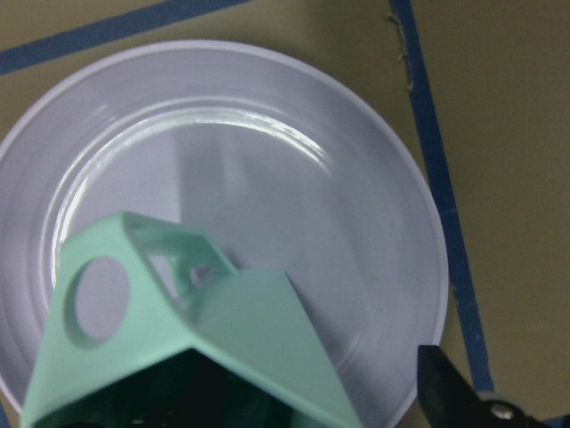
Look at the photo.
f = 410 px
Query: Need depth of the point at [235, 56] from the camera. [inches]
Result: Approximately 6in.
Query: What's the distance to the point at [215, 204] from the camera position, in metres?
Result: It's about 0.19m away.
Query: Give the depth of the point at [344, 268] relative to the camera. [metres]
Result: About 0.19m.
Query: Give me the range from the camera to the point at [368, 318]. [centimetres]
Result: That's 19cm.
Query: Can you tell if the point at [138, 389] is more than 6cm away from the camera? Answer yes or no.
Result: Yes.
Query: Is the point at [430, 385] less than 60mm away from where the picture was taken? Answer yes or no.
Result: No.
